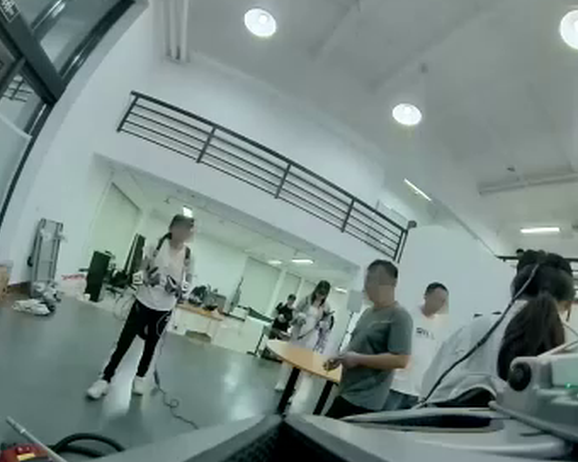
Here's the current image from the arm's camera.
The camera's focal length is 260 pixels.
How far away from the viewer does pixel [471, 160] sit, in m?
5.41
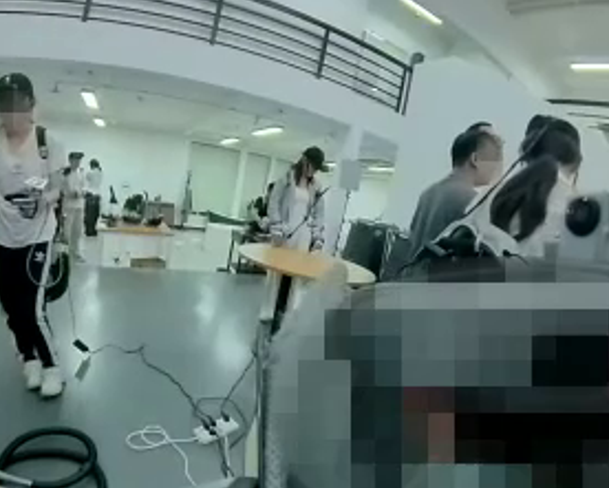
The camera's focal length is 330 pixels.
How far away from the viewer does pixel [177, 274] sit, in m?
4.08
